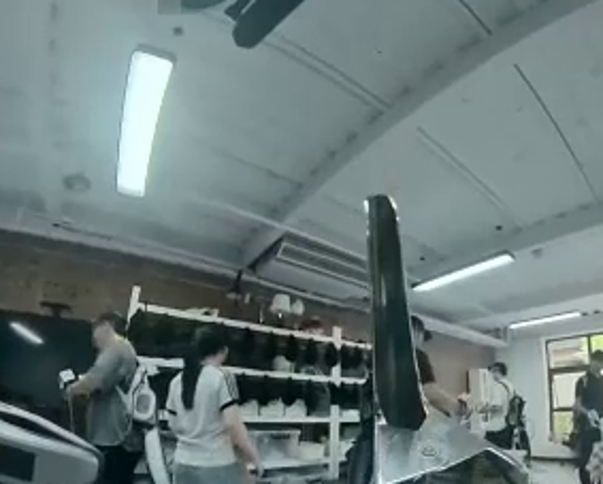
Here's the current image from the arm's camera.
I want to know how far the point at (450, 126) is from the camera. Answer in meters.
2.007 m, roughly.
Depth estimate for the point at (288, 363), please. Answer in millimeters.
Maybe 2947 mm.
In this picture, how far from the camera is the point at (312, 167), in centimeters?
The point at (312, 167) sits about 256.2 cm away.
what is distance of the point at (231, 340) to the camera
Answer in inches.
The camera is 109.7 in from the point at (231, 340).
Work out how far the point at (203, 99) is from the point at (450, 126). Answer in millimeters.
Straight line: 1543 mm.
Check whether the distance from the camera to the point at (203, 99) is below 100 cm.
No.
